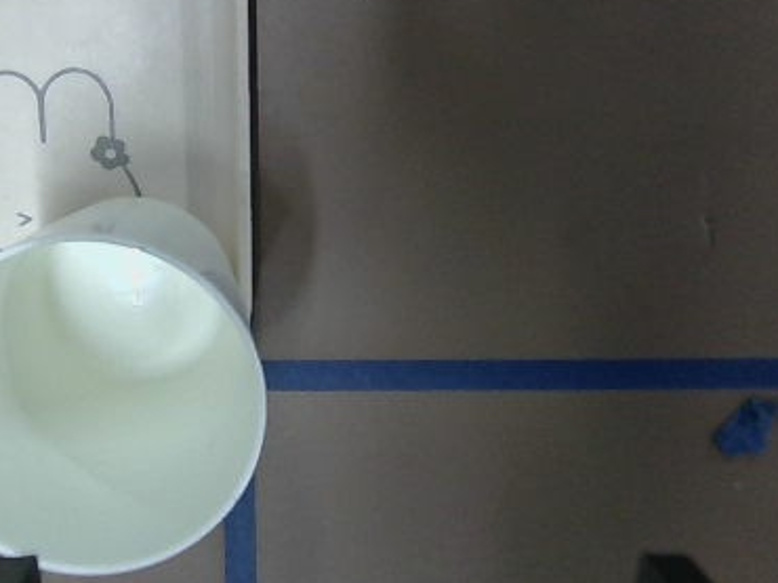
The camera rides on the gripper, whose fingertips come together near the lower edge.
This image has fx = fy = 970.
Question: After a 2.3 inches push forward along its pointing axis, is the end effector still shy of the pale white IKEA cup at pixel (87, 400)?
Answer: Yep

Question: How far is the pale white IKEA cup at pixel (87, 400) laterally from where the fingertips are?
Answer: 2.6 inches to the left

